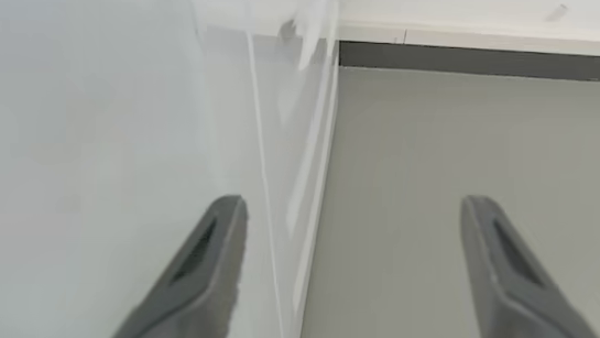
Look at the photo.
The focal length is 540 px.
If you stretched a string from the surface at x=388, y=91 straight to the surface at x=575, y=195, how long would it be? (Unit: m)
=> 0.304 m
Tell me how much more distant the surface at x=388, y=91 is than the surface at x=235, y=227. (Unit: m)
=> 0.706 m
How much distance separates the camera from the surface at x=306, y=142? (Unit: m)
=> 0.446 m
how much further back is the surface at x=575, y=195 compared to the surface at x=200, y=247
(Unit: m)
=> 0.537 m
